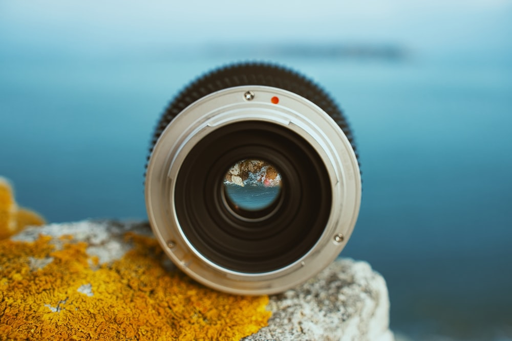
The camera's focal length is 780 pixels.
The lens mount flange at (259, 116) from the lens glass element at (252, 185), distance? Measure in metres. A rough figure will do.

Just about 0.02m.

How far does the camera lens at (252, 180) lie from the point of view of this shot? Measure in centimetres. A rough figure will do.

Close to 23cm.

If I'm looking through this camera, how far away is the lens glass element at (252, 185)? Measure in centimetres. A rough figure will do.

Looks like 23cm.

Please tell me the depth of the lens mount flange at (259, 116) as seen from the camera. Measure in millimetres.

Approximately 218mm.

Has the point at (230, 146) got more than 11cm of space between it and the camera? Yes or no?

Yes

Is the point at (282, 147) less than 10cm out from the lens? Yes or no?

No

